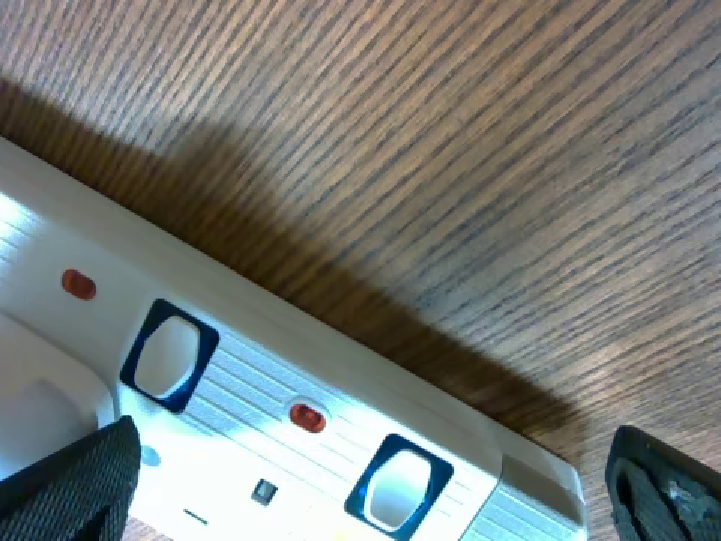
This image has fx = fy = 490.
The point at 156,404 lies at roughly ninety-eight millimetres from the camera.
The z-distance from the camera to the point at 340,328 is one hundred twelve millimetres.
The z-distance from the camera to the point at 39,32 is one hundred one millimetres.
From the viewpoint of this photo, the point at 9,226 is ninety-four millimetres away.
